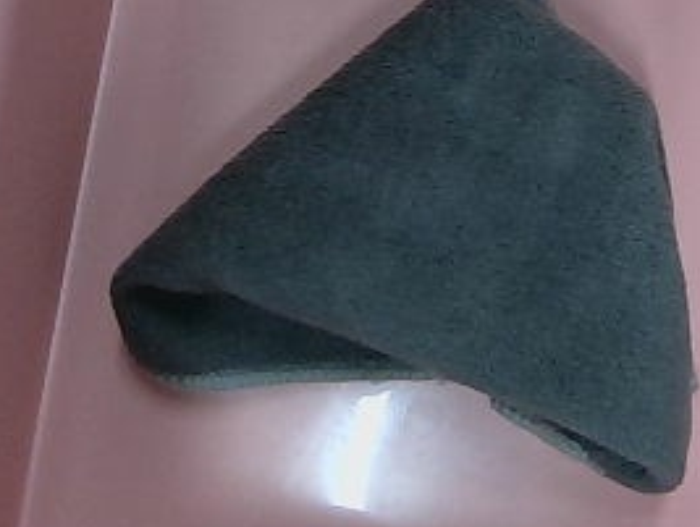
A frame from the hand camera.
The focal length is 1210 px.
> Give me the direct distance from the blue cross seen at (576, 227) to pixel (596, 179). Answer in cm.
I can't find the blue cross in this picture.
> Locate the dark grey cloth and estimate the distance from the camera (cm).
(449, 213), 34 cm
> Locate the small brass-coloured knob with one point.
I'd need a view that shows the small brass-coloured knob, and this one doesn't.
